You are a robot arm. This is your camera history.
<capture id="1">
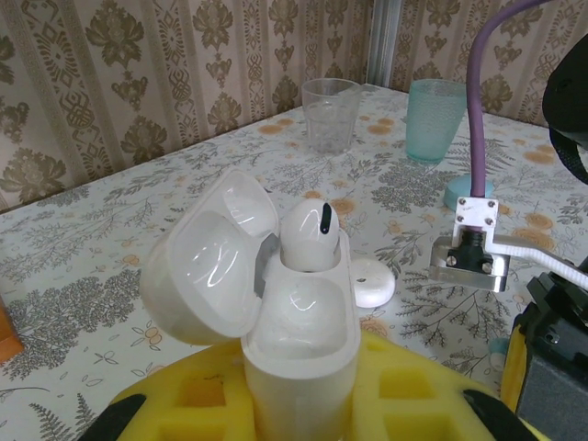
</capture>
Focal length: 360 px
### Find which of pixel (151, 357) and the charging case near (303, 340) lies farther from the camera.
pixel (151, 357)

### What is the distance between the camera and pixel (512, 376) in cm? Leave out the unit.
21.1

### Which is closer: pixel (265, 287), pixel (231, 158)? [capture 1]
pixel (265, 287)

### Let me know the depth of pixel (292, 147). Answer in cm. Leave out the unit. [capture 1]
54.2

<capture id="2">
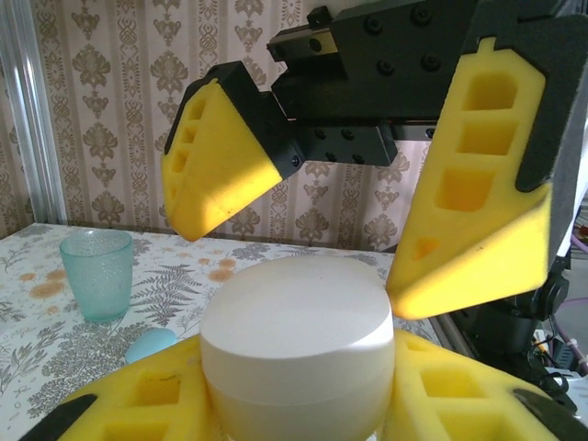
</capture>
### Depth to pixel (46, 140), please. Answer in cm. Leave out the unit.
68.1

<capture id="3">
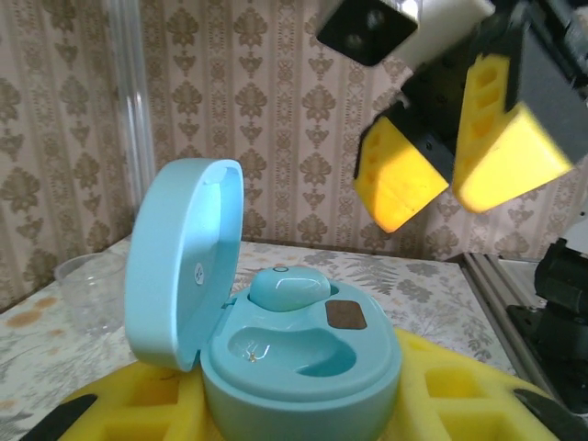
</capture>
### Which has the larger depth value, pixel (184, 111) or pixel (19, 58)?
pixel (184, 111)

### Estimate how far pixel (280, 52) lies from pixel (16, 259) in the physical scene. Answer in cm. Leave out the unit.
57.9

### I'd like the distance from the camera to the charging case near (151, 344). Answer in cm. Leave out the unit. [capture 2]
37.4

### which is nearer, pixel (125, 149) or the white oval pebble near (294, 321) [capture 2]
white oval pebble near (294, 321)

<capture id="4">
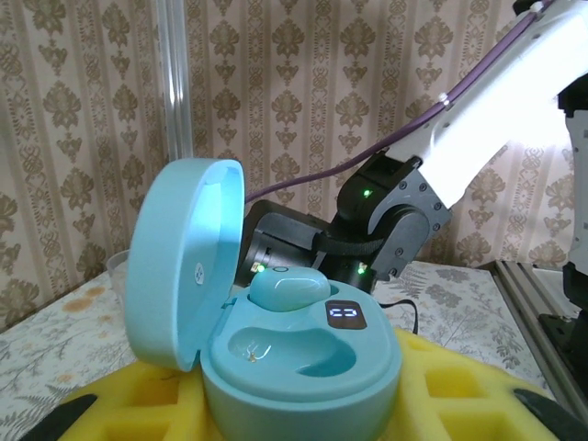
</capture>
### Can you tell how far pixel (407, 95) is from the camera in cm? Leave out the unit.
70.3

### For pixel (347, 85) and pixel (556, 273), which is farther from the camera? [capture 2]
pixel (556, 273)

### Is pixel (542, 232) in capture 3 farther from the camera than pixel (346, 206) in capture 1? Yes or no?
yes

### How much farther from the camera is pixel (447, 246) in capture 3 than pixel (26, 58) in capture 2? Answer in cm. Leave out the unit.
14.5

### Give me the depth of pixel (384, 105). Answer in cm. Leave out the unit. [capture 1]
69.9

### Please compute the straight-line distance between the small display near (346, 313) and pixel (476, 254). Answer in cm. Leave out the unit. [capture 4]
77.8

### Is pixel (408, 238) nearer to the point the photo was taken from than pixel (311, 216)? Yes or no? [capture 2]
yes

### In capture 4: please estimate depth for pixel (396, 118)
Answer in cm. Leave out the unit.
72.2

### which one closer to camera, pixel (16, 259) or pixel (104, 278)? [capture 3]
pixel (104, 278)

